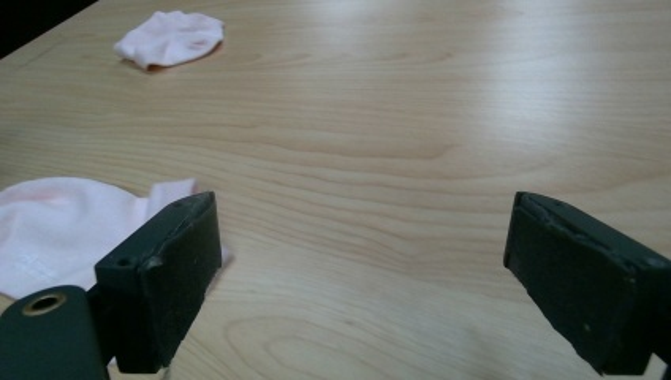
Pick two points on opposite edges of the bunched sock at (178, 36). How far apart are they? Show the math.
Real size ~ 11.6 cm
Edges: (114, 44), (222, 31)
Size in the image = sqrt((222 - 114)**2 + (44 - 31)**2) = 109 px
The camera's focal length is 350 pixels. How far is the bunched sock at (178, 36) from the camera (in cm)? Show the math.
Depth = focal length * real size / size in the image = 350 * 11.6 / 109 = 37.2 cm
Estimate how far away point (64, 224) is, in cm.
20.7
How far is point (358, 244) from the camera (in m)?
0.17
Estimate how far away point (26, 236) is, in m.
0.20
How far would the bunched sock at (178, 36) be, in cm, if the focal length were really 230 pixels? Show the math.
Depth = focal length * real size / size in the image = 230 * 11.6 / 109 = 24.5 cm
